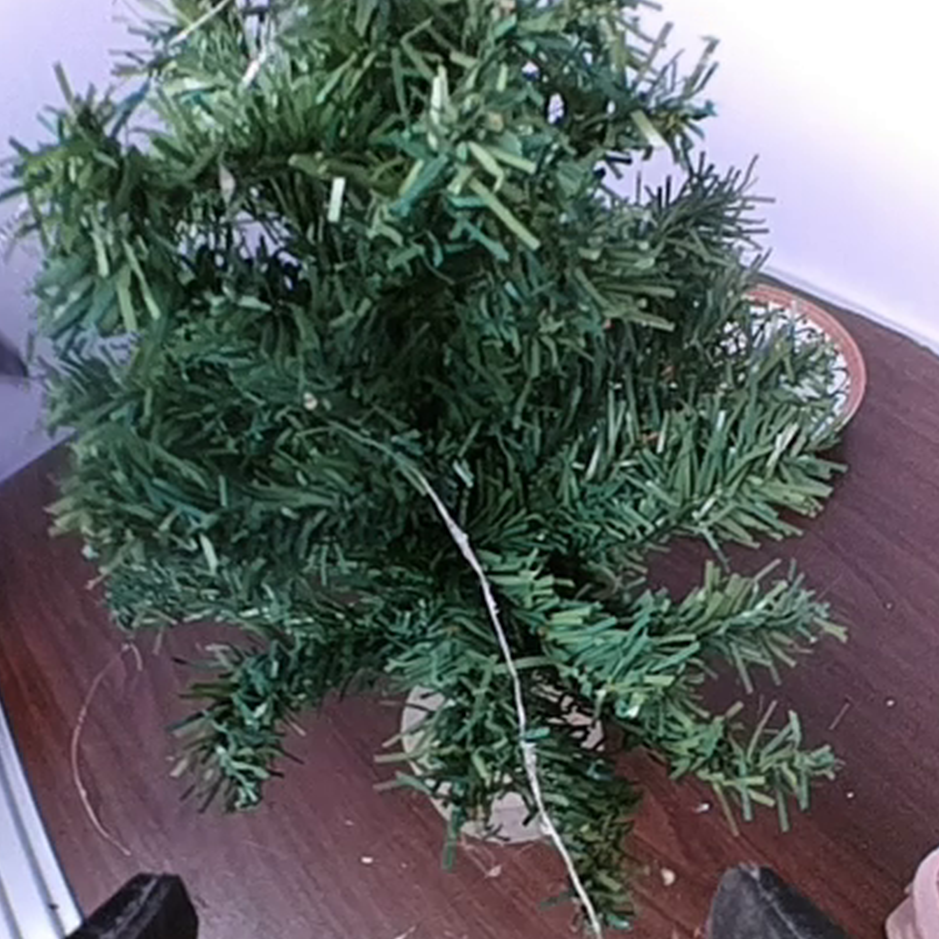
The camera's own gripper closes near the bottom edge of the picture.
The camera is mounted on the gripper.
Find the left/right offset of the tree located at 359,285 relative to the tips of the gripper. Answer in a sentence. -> To line the gripper up with the tree located at 359,285, it needs to move 0.7 inches left.
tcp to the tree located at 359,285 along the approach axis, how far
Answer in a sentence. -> For the fingertips to be even with the tree located at 359,285, the arm must advance 3.4 inches.
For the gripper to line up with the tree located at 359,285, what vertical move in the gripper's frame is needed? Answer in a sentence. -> Seen from the wrist camera, the tree located at 359,285 sits off the gripper axis vertically, at 2.6 inches up.
